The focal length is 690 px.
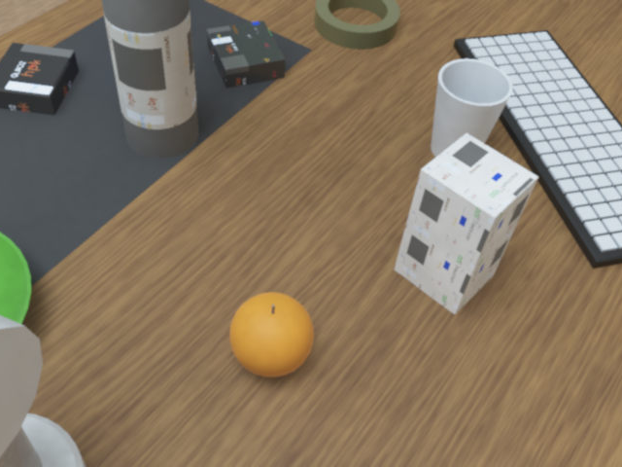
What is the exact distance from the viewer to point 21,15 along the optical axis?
2.312 m

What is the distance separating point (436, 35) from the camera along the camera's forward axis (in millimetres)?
892

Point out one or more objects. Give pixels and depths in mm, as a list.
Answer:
- keyboard (585, 155): 739 mm
- box (31, 79): 735 mm

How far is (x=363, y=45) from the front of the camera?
0.857 m

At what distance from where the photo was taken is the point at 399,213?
0.689 metres

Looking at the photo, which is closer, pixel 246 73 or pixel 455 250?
pixel 455 250

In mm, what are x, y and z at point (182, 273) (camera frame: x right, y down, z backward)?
(-116, 36, -623)

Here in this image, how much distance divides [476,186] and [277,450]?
0.829 ft

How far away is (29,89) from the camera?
2.377ft

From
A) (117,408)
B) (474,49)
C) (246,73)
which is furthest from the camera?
(474,49)

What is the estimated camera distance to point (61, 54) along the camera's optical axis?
2.509 feet

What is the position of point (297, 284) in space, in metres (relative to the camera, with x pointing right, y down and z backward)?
(-0.012, 0.046, -0.625)

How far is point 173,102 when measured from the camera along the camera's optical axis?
666 mm

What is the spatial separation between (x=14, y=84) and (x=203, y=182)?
232 mm

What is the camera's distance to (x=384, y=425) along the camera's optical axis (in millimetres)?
544

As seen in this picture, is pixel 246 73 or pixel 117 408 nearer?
pixel 117 408

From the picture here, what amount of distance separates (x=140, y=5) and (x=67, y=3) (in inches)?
14.18

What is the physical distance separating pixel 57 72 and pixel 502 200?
0.496 m
